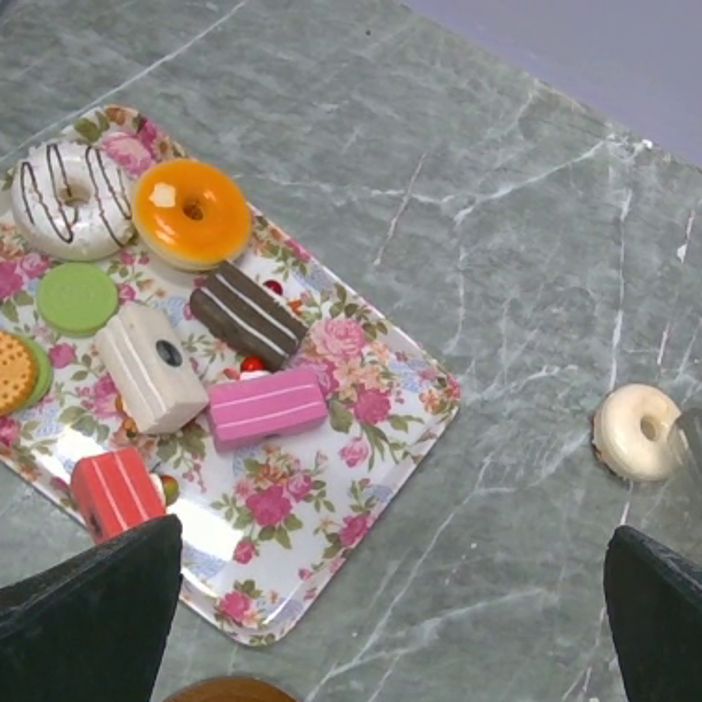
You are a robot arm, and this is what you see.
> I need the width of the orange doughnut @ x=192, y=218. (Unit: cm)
It measures about 6.6 cm.
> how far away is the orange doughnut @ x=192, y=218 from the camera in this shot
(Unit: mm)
443 mm from the camera.
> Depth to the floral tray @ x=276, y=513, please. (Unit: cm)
About 43.5 cm.
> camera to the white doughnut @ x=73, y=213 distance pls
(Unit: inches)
Its depth is about 16.2 in.
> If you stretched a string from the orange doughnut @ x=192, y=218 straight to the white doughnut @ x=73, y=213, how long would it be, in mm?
Approximately 67 mm.
